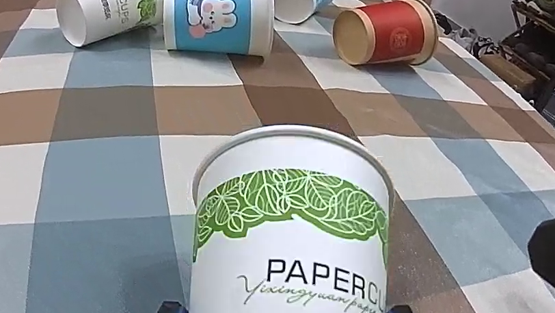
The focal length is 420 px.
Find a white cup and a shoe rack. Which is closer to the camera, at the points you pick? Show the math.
White cup: pixel (294, 203), depth ≈ 11.5 cm
Shoe rack: pixel (536, 18), depth ≈ 154.6 cm
Compare the depths: 11.5 < 154.6
Answer: white cup
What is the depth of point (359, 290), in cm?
10.9
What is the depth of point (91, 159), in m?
0.21
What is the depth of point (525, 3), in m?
1.56
